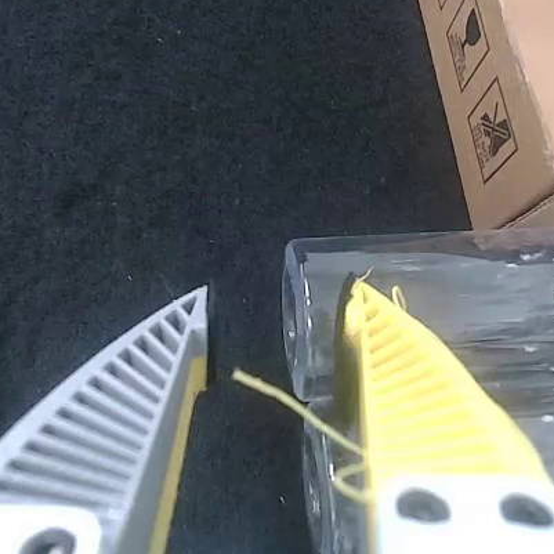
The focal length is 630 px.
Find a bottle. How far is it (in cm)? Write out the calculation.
Location: (529, 303)
Opposite edges: (486, 232), (494, 379)
Span in the image = sqrt((494 - 486)^2 + (379 - 232)^2) = 147 px
Physical span ≈ 3.9 cm
Distance = focal length * physical span / span in the image = 630 * 3.9 / 147 = 16.7 cm
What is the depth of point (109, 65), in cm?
22.5
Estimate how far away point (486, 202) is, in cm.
19.9
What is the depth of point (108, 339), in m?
0.19
